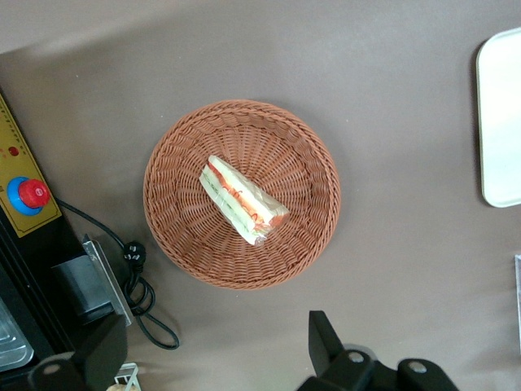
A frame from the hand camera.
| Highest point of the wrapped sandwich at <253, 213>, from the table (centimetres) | 11.9 |
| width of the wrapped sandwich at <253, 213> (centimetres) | 6.1 |
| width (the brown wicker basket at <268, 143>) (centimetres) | 28.7 |
